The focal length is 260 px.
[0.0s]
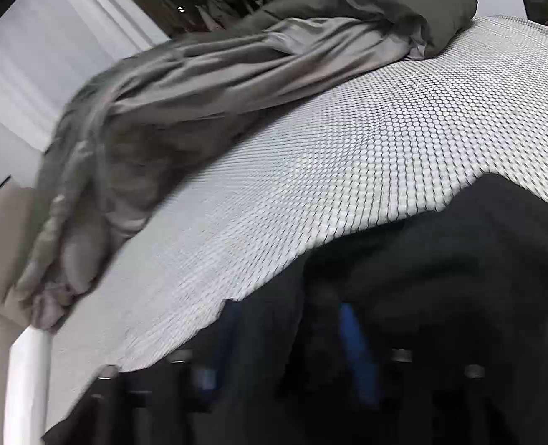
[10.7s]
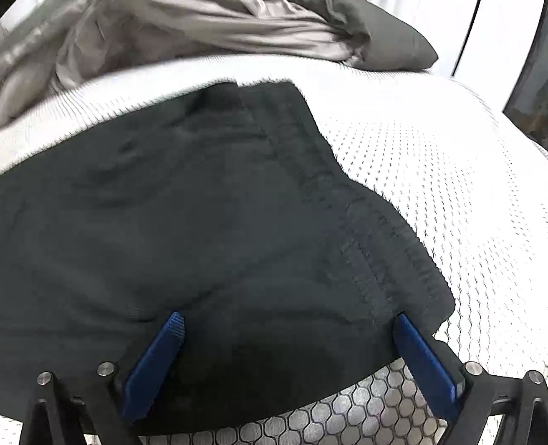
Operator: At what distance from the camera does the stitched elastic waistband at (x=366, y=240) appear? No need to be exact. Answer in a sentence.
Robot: The stitched elastic waistband at (x=366, y=240) sits about 5 inches away.
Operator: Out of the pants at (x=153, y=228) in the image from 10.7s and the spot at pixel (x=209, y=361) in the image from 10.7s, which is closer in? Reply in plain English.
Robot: Should be the spot at pixel (x=209, y=361) in the image from 10.7s.
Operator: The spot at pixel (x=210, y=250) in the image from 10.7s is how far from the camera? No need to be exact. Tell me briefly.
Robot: 5 inches, roughly.
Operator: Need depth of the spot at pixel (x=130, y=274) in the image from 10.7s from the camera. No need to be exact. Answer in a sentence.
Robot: That's 4 inches.
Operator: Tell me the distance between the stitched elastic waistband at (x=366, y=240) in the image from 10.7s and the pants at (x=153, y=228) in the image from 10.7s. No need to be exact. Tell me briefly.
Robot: Best guess: 5 inches.
